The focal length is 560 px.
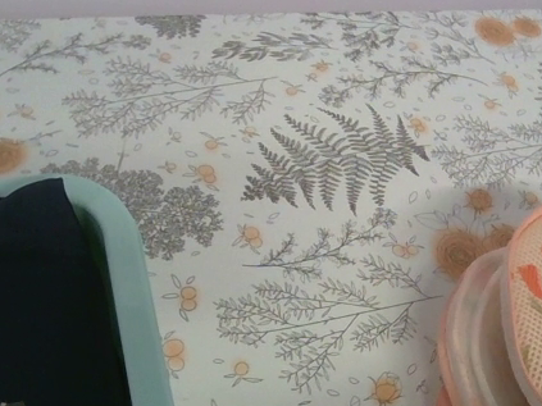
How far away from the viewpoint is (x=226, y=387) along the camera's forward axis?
320mm

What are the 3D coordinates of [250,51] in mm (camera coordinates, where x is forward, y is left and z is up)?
(477, 17, 127)

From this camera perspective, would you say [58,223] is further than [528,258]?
No

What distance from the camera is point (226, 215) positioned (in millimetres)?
385

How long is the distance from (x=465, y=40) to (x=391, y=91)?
113 mm

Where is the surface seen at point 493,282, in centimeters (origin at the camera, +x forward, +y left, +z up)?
(33.7, -13.8, -4.9)

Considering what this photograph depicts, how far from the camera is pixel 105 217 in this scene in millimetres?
205

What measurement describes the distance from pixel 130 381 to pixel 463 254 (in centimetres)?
28.9

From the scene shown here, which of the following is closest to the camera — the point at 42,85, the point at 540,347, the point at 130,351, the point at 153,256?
the point at 130,351

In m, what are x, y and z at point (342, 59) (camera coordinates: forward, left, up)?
(0.488, -0.063, 0.124)

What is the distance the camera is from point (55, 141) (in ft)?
1.308

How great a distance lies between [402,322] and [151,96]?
251mm

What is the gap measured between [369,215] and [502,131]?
0.159 metres

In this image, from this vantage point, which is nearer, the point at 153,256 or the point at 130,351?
the point at 130,351

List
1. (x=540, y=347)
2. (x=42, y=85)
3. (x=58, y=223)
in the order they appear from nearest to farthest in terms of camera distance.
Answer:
(x=58, y=223), (x=540, y=347), (x=42, y=85)

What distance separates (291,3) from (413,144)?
0.180 metres

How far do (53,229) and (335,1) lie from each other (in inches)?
15.95

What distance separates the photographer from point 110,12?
485mm

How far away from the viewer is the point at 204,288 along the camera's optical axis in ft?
1.158

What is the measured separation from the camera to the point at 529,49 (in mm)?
537

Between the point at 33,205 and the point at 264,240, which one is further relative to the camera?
the point at 264,240

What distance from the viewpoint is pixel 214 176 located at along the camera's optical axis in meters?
0.402

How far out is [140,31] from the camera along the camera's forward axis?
18.55 inches
